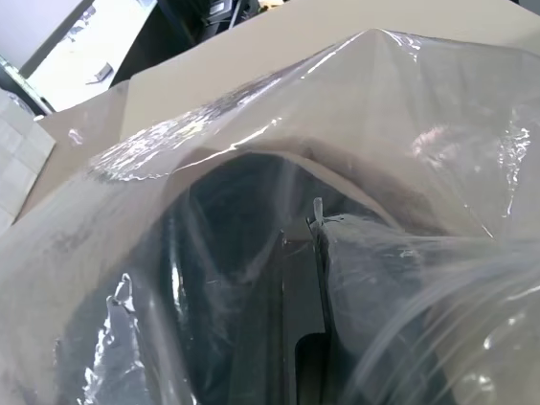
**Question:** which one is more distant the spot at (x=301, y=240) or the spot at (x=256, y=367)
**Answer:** The spot at (x=301, y=240)

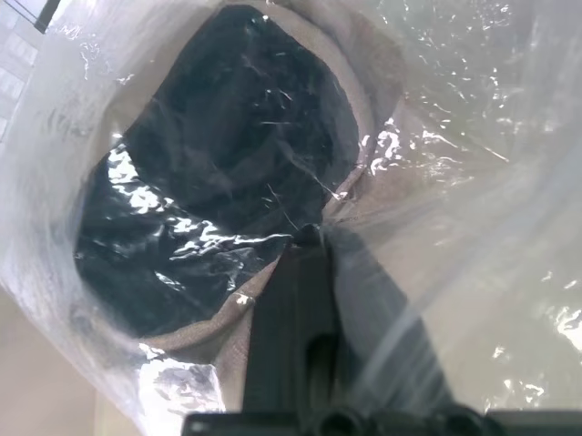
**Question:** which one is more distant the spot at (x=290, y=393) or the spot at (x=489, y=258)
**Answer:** The spot at (x=489, y=258)

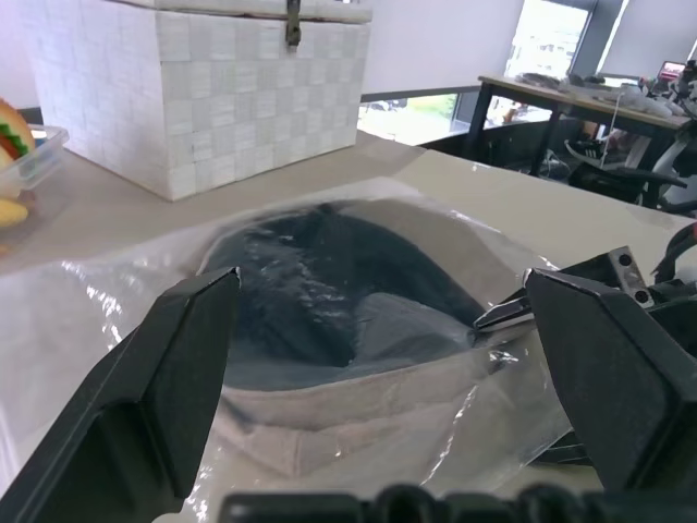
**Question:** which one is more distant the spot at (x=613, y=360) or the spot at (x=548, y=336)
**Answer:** The spot at (x=548, y=336)

